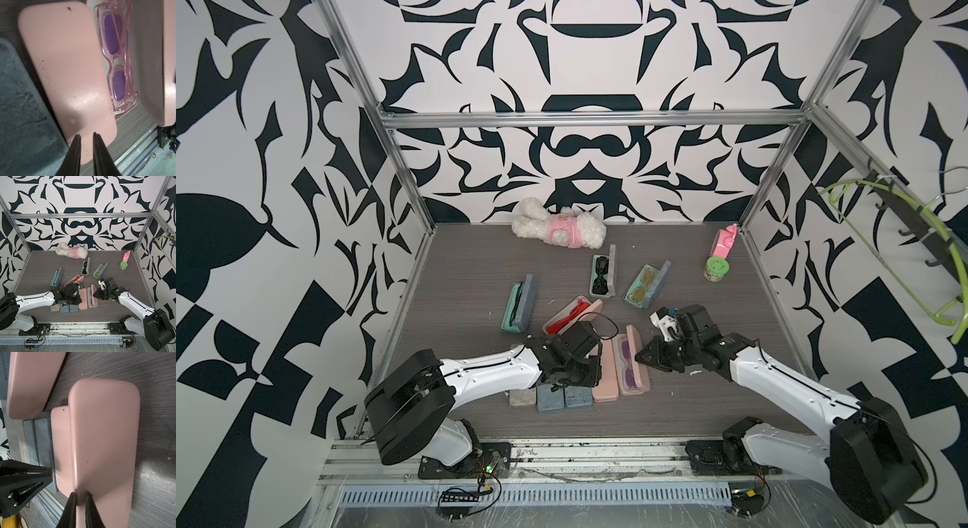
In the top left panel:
is the spot at pixel (21,139) closer than 1 inch to the camera
Answer:
No.
Say which is more distant from the camera: the closed pink case at (64,68) or the spot at pixel (109,11).
Answer:
The spot at pixel (109,11).
Which one's nearer, the spot at pixel (158,46) or the spot at pixel (105,115)?
Answer:
The spot at pixel (158,46).
Estimate how far from the lens the spot at pixel (75,81) is. Answer in inches.
Answer:
Approximately 3.7 inches.
What distance separates the closed pink case at (64,68) from the spot at pixel (109,11)? Answer in inches.
Answer:
Approximately 4.3 inches.
Guess how far the spot at pixel (37,113) is from the lens. Answer in inches.
Answer:
Approximately 3.1 inches.
Give me the range from the camera to the spot at pixel (59,81). Answer in inches.
Answer:
Approximately 3.4 inches.
